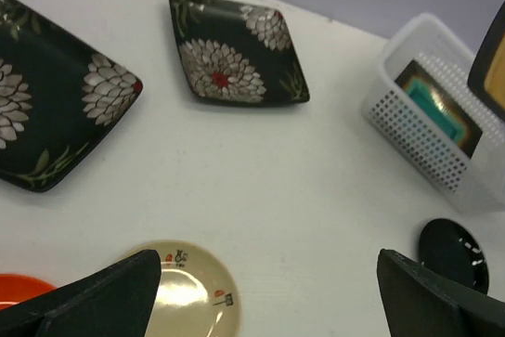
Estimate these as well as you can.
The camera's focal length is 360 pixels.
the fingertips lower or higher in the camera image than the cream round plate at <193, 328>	Higher.
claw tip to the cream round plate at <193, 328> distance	26.9 centimeters.
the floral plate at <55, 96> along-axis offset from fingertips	27.8 centimeters.
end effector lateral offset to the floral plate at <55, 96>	Left: 24.8 centimeters.
